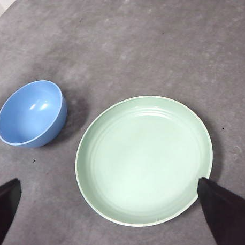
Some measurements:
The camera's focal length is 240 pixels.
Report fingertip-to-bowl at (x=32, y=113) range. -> 40.4 cm
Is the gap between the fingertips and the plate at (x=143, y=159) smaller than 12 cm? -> no
